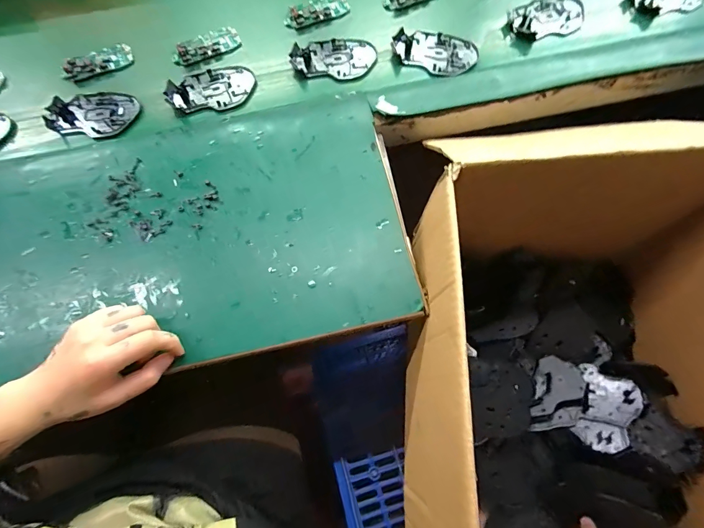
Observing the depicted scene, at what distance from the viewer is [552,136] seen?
1.540 feet

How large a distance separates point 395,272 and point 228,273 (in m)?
0.182

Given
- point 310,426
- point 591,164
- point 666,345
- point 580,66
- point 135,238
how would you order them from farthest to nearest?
point 310,426, point 666,345, point 580,66, point 135,238, point 591,164

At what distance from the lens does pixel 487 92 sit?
462mm

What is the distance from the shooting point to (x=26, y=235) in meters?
0.414

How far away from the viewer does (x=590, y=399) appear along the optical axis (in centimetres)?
50.8

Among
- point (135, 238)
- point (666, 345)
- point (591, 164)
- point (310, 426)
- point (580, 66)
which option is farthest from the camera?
point (310, 426)

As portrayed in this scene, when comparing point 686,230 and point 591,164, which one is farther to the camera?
point 686,230

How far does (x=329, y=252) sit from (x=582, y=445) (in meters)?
0.463

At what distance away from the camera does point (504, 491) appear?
549 millimetres

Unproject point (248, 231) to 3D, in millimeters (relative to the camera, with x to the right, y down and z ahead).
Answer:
(-118, -37, 403)

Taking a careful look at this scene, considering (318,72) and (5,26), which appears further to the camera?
(5,26)

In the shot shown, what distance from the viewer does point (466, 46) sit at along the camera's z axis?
49.1cm

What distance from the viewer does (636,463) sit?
481 mm

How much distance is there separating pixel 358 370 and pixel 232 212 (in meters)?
0.412

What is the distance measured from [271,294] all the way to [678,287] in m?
0.566

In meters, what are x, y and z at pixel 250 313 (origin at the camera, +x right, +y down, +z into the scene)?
(-0.106, 0.051, 0.367)

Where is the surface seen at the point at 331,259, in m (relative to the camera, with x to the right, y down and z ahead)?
(-0.023, -0.005, 0.390)

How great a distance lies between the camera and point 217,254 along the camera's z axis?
39.5cm

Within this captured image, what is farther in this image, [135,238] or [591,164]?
[135,238]

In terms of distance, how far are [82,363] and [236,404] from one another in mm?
403

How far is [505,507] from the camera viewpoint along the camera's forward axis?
0.549 m

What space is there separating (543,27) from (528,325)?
0.431 meters
